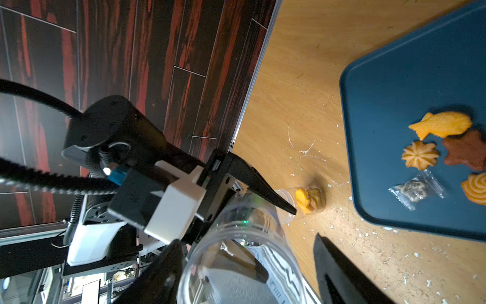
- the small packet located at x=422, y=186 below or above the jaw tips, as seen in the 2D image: Above.
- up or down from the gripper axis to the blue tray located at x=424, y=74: Up.
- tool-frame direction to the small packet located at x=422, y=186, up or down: Down.
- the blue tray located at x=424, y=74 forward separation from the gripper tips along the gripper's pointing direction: 241 mm.
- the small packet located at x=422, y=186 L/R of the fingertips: Right.
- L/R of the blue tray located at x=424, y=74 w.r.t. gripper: Right.
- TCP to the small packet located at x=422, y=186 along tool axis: 155 mm.
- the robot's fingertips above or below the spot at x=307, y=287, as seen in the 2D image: Above.
